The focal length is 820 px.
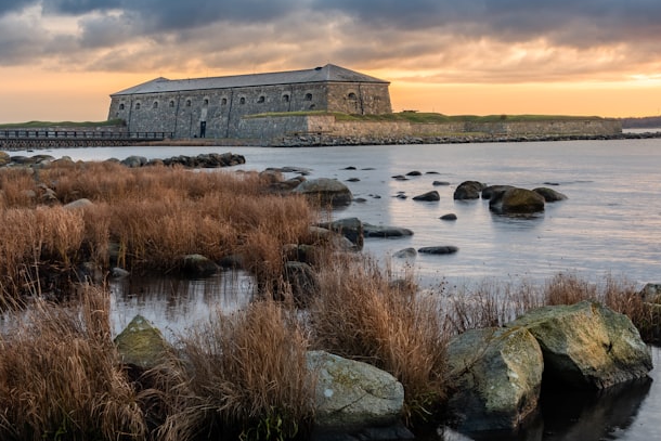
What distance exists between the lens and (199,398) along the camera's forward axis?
20.6 ft

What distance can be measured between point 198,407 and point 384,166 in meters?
44.7

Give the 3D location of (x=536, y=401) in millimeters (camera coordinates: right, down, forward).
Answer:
(1888, 1661, 7589)

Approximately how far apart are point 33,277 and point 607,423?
26.3ft

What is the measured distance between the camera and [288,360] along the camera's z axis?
6.23 meters

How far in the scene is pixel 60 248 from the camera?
12.7 m

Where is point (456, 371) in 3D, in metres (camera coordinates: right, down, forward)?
(1.14, 1.37, 7.46)

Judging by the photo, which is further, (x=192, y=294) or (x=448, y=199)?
(x=448, y=199)

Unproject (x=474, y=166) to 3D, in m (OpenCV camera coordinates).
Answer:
(9.14, -3.45, 52.84)

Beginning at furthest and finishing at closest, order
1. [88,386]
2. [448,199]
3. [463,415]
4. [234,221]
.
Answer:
1. [448,199]
2. [234,221]
3. [463,415]
4. [88,386]

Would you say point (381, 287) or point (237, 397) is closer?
point (237, 397)

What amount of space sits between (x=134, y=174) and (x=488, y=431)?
18569mm

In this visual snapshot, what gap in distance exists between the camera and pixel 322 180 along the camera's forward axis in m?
27.0

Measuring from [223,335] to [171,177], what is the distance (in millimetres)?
17662

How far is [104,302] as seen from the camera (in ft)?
21.7

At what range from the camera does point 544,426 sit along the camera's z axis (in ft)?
23.7

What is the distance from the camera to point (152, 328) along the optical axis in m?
7.29

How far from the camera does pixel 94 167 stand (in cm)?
2770

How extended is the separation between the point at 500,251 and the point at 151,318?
905 cm

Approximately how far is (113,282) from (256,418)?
259 inches

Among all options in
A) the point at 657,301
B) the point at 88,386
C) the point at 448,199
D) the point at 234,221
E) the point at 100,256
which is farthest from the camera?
the point at 448,199

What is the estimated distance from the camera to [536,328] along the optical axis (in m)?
8.18

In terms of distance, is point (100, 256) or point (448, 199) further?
point (448, 199)
